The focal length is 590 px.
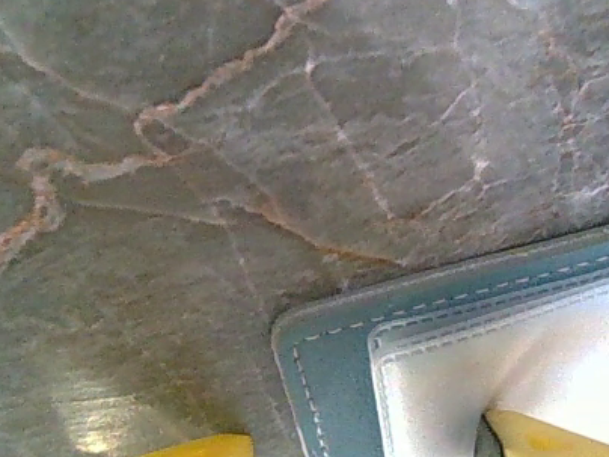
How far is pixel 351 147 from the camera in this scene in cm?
6.8

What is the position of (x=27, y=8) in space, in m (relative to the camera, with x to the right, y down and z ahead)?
(-0.024, -0.020, 0.054)

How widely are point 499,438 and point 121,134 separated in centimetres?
6.1

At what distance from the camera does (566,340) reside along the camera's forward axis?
0.287 ft

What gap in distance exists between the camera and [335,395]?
88 mm

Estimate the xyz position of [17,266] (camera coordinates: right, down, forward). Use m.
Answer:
(-0.032, 0.004, 0.069)

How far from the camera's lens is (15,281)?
7.0cm

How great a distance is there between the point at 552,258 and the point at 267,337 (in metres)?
0.041

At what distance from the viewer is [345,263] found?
7.7 cm

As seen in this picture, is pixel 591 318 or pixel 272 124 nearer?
pixel 272 124

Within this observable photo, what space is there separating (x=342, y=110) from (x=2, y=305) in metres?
0.045

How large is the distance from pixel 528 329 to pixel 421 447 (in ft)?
0.088

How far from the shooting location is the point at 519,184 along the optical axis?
7.5 centimetres

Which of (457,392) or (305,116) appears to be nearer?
(305,116)

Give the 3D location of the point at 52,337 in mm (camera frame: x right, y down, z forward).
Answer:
(-31, 13, 75)

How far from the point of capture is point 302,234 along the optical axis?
0.073m

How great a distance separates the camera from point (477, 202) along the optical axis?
2.98 inches

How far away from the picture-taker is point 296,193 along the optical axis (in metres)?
0.070

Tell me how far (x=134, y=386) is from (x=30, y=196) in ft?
0.103

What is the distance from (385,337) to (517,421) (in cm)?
2.3
